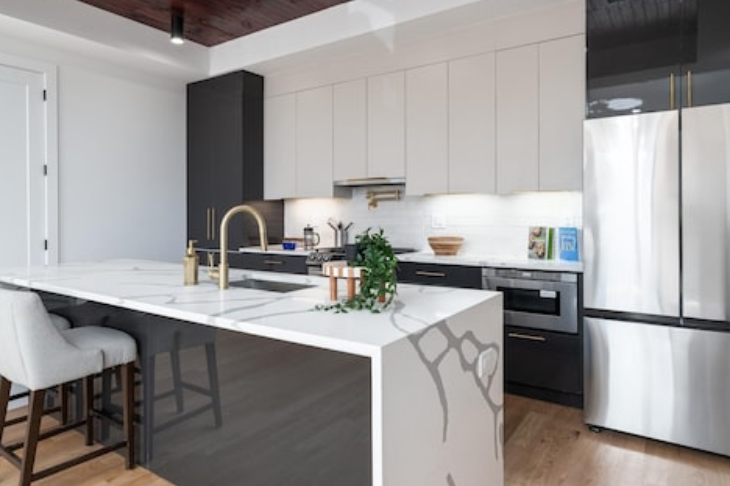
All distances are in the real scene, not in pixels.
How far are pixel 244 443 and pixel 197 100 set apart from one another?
424 cm

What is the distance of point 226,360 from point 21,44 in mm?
3632

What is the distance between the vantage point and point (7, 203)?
12.5 ft

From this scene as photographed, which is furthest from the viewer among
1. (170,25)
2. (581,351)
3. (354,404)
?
(170,25)

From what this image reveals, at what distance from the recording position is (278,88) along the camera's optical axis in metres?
4.82

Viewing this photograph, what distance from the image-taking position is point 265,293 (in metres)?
2.10

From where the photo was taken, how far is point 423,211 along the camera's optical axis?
4339 mm

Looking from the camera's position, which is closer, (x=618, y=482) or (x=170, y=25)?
(x=618, y=482)

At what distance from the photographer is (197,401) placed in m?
2.04

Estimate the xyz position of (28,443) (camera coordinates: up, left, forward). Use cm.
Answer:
(-83, 140, 200)

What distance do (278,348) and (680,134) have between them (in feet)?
7.70

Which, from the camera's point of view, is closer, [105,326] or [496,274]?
[105,326]

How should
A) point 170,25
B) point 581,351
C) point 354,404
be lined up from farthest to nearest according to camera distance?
point 170,25
point 581,351
point 354,404

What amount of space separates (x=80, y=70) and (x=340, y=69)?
2416 millimetres

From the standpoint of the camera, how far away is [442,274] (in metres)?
3.64

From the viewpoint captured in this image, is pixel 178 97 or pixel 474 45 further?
pixel 178 97

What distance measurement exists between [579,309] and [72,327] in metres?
3.00

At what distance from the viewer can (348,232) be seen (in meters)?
4.81

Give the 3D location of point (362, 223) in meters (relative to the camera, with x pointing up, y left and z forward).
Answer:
(0.20, 0.03, 4.72)

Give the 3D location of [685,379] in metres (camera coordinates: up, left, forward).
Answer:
(-0.71, -1.67, 2.66)

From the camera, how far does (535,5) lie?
10.7ft

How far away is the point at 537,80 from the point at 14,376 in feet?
11.4

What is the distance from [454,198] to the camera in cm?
418
